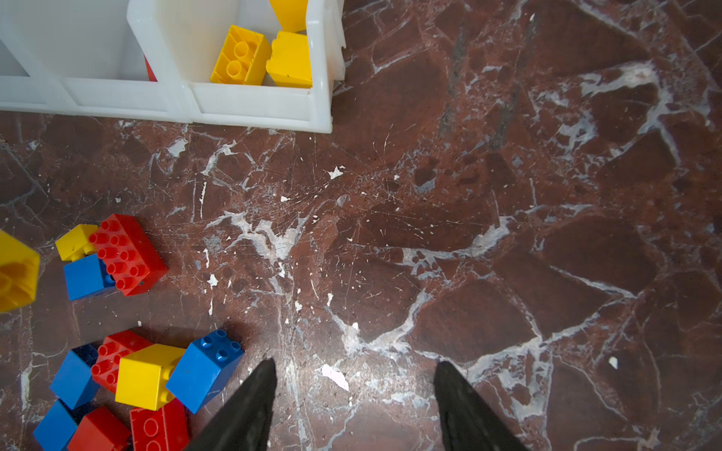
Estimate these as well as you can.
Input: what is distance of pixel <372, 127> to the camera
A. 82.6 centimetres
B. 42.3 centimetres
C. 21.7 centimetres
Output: C. 21.7 centimetres
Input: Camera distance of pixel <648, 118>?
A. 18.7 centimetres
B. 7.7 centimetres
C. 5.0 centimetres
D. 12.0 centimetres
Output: A. 18.7 centimetres
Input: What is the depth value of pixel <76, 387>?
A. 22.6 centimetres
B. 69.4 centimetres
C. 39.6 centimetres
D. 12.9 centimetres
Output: A. 22.6 centimetres
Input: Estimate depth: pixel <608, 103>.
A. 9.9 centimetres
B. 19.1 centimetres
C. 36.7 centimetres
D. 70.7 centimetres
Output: B. 19.1 centimetres
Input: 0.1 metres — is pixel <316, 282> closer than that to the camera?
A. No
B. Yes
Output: A. No
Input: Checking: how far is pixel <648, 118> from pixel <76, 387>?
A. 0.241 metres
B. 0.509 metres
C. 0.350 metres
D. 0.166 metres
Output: B. 0.509 metres
